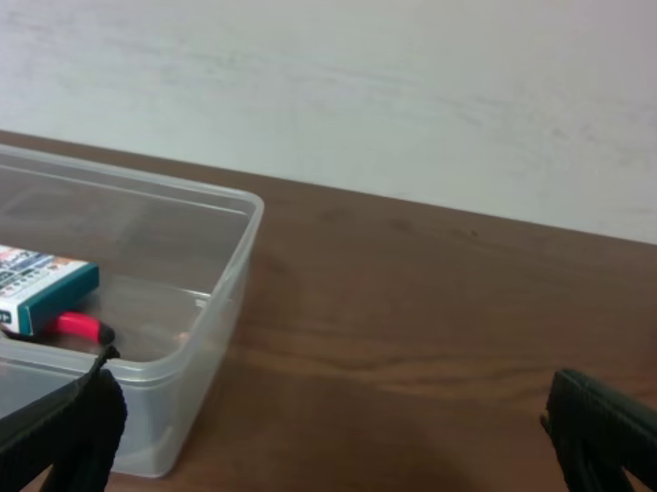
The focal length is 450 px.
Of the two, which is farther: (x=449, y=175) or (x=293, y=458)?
(x=449, y=175)

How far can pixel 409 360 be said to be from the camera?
0.352 meters

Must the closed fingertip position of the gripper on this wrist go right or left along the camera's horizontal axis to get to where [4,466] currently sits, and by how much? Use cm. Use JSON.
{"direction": "left", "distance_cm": 4.6}

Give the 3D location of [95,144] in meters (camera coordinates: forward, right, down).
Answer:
(0.609, -0.321, -0.140)

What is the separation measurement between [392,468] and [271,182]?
41.5 cm

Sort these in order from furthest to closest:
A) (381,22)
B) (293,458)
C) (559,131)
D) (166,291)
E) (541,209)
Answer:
(541,209) > (559,131) > (381,22) > (166,291) > (293,458)

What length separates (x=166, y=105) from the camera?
1.890ft

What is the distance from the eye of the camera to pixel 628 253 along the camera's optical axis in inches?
23.28

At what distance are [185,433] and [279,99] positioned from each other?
426 millimetres

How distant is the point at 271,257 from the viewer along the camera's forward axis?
17.55 inches

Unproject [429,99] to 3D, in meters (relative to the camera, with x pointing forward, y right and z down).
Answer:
(0.552, 0.126, -0.184)

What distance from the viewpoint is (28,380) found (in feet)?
0.622

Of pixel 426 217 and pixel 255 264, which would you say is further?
pixel 426 217

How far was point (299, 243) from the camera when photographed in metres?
0.475

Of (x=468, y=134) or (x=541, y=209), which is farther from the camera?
(x=541, y=209)

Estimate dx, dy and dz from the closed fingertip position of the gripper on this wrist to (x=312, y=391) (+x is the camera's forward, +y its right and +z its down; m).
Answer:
(0.215, -0.011, 0.067)

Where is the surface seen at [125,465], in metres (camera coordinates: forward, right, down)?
(0.231, -0.106, 0.115)

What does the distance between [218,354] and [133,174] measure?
0.150 m

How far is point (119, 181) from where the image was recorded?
0.335 m

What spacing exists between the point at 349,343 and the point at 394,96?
0.336 metres

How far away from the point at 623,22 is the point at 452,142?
8.90 inches

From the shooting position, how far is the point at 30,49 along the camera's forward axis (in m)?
0.550

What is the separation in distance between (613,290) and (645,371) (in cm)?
13.8

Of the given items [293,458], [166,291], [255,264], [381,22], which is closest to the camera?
[293,458]

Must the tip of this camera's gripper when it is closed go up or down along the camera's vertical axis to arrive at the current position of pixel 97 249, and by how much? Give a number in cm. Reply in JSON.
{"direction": "up", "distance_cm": 3.1}

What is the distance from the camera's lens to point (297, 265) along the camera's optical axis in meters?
0.441

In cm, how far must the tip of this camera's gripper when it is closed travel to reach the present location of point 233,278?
17.3
